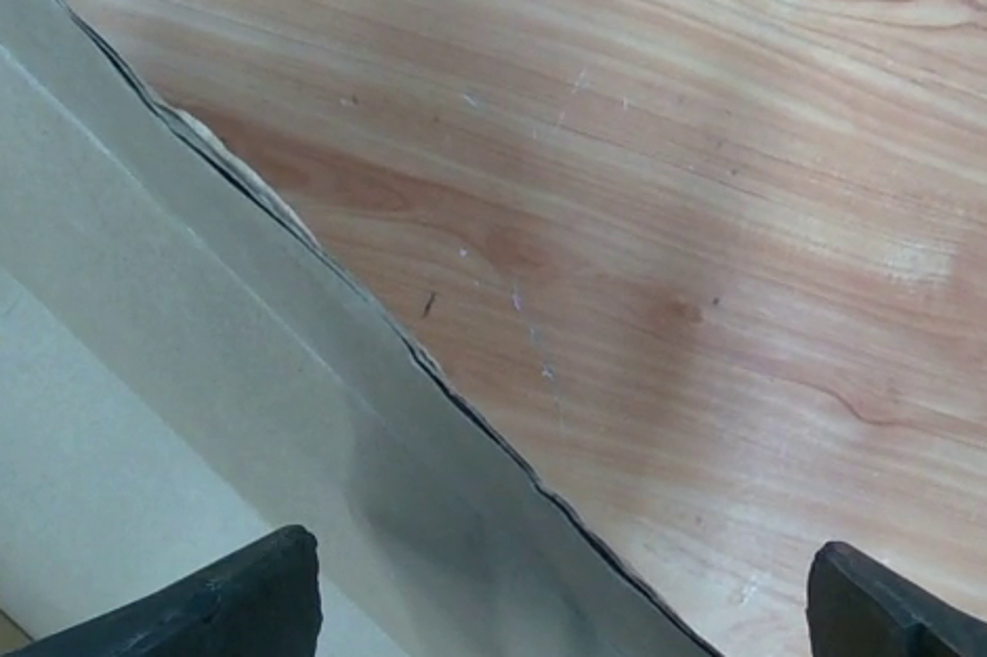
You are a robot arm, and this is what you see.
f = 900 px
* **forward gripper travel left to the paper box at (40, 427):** 83 mm
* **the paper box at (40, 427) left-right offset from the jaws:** Left by 152 mm
